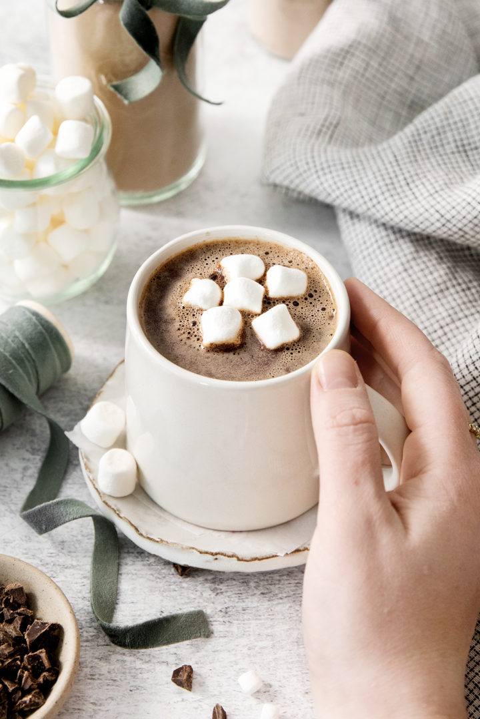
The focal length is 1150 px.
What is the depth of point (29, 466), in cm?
48.3
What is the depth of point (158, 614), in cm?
43.7
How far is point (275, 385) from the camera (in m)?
0.386
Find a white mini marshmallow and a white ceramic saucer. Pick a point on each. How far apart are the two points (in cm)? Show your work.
White mini marshmallow: pixel (117, 473), depth ≈ 43.5 cm
White ceramic saucer: pixel (185, 532), depth ≈ 43.2 cm
Offset in the image plane ≈ 3.4 cm
Depth offset = 43.5 − 43.2 = 0.3 cm
Total distance = √(offset in the image plane² + depth offset²) = √(3.4² + 0.3²) = 3.4 cm
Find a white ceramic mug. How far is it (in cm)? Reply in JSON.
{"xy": [231, 419], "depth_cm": 39.2}
